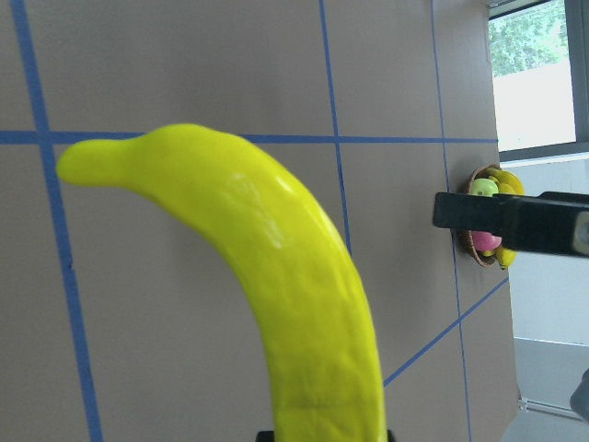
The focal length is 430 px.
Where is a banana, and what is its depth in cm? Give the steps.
Position in the image: (506, 177)
Edge pixels: (493, 167), (524, 191)
Apparent span = √((524 - 493)² + (191 - 167)²) = 39 px
Actual span ≈ 8.9 cm
Distance from the camera = focal length × actual span / apparent span = 430 × 8.9 / 39 = 98.1 cm
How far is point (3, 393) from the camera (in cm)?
30.3
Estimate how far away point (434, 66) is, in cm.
85.5
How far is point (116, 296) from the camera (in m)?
0.367
